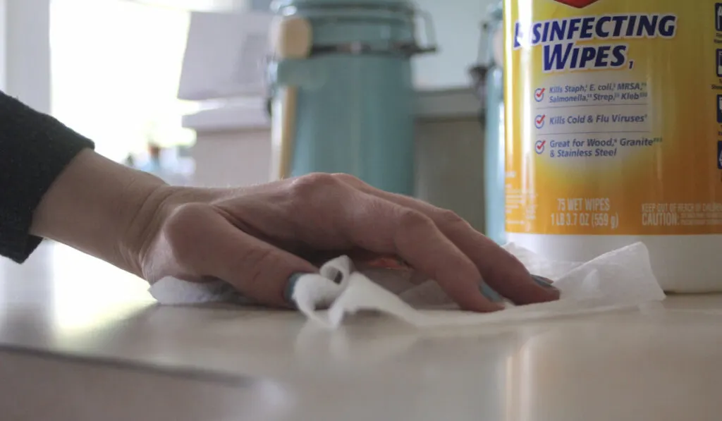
Prompt: Tell me the actual length of the crumpled wipe located at (433, 304).
Response: 7.3 inches

